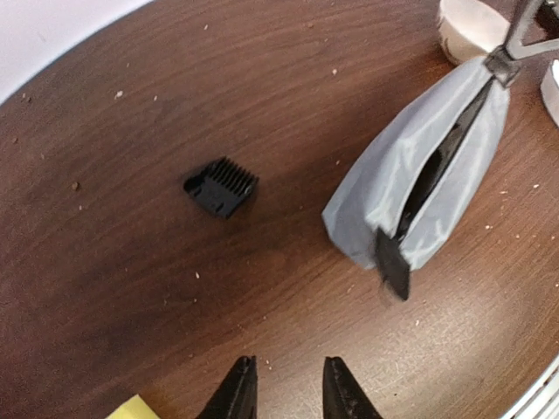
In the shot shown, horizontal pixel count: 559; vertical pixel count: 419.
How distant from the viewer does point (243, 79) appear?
11.46 inches

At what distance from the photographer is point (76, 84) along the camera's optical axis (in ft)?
0.99

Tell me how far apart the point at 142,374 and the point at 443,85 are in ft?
1.14

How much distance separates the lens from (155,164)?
0.27m

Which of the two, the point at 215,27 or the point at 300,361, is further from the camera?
the point at 215,27

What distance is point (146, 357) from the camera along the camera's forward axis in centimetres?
22.3

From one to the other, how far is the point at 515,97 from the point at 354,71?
0.769 feet

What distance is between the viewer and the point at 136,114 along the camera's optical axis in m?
0.28

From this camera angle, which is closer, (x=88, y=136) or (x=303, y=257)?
(x=303, y=257)

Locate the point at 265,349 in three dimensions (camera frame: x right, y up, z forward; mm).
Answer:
(-18, -108, 226)

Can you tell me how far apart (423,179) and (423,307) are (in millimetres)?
126

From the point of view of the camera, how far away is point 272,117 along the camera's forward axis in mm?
278

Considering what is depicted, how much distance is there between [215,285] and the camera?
239mm

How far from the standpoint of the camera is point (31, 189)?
0.868 ft

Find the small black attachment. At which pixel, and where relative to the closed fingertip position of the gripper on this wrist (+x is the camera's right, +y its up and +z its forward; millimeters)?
(221, 186), offset (-59, 81, 159)

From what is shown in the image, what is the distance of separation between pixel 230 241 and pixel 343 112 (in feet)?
0.55

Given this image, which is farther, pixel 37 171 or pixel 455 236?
pixel 37 171

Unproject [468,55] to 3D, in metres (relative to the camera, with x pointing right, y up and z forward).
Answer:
(0.205, 0.184, 0.254)
